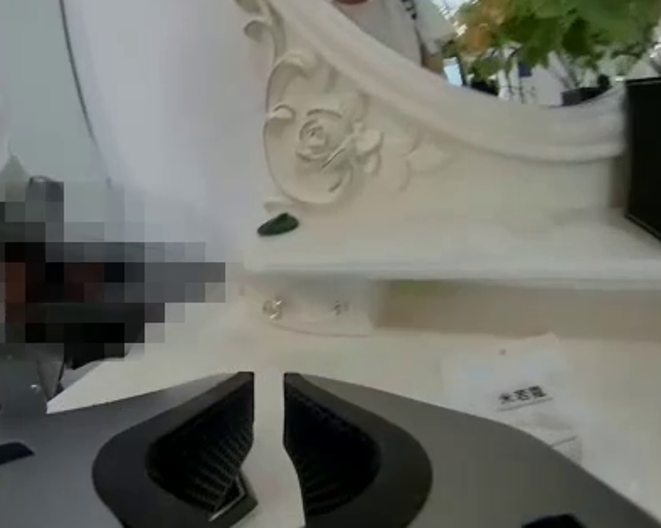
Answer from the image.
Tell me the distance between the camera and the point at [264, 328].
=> 11 inches
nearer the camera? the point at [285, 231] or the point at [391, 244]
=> the point at [391, 244]
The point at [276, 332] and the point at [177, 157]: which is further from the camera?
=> the point at [177, 157]
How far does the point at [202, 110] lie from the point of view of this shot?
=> 13 inches
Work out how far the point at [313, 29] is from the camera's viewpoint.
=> 8 inches
